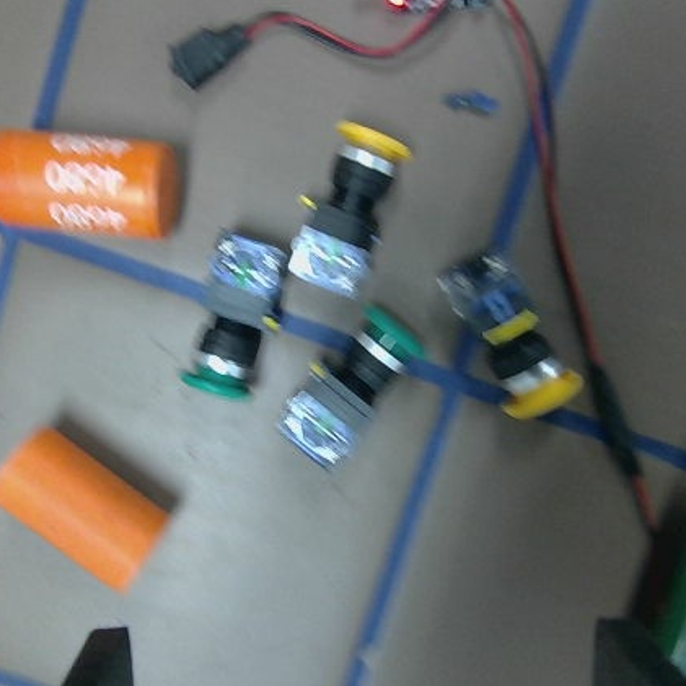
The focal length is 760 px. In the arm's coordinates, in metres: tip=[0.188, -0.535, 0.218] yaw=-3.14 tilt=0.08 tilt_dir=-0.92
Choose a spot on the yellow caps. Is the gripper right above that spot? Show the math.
Yellow caps: at (373, 139)
Where the gripper would land: (347, 458)
Error right in the picture ~ 0.015 m
Error up in the picture ~ 0.158 m
Picture right, in the arm's axes = (cos(yaw), sin(yaw)) = (cos(-3.14), sin(-3.14)) = (-1.000, -0.002)
Picture up, in the arm's axes = (-sin(yaw), cos(yaw)) = (0.002, -1.000)
Move = error right * picture right + error up * picture up = 0.015 * (-1.000, -0.002) + 0.158 * (0.002, -1.000) = (-0.015, -0.158) m
Goal = tip + move = (0.188, -0.535) + (-0.015, -0.158) = (0.173, -0.693) m
Distance to move = sqrt((-0.015)**2 + (-0.158)**2) = 0.159 m
Lined up (within 0.02 m)? 0.159 >= 0.02, so no
